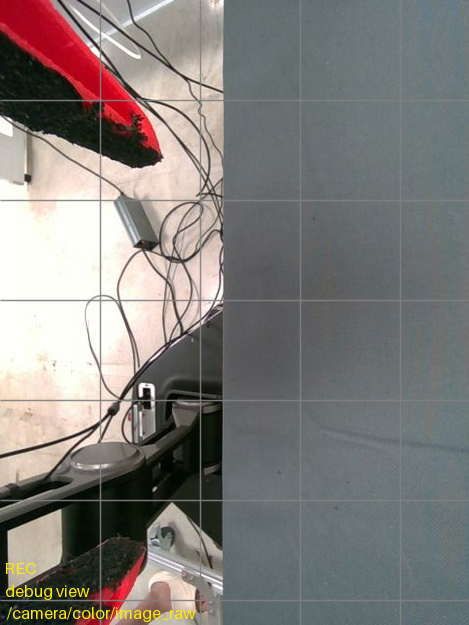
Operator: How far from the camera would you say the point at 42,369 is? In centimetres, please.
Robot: 183.6
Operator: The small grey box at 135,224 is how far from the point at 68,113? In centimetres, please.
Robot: 141.4
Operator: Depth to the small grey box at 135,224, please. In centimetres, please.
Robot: 141.0
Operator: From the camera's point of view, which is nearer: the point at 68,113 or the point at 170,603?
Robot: point at 68,113
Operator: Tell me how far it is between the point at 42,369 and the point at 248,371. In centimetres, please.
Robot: 185.0
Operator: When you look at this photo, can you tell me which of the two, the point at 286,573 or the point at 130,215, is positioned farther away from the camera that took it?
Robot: point at 130,215
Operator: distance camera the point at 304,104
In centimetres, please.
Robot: 22.3
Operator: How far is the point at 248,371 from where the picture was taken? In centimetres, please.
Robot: 24.8
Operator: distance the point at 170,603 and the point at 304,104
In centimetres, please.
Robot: 154.2
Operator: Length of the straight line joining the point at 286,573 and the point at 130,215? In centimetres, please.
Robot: 136.3
